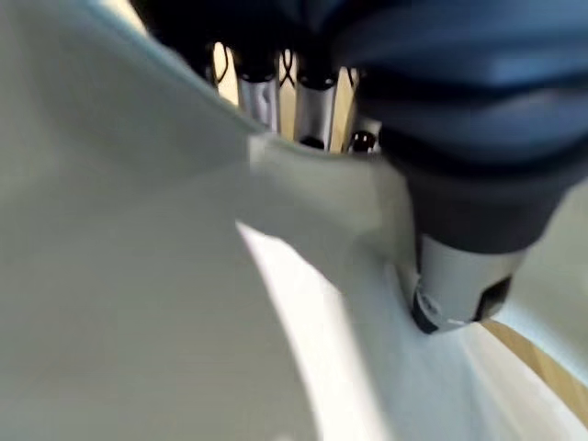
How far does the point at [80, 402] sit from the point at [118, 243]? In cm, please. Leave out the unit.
5.7

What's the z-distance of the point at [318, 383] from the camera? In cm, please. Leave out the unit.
11.5

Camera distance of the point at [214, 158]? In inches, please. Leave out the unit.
5.2

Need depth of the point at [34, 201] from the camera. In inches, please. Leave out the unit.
4.4

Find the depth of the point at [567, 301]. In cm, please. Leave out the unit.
14.0

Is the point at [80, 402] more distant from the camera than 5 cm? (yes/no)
Yes

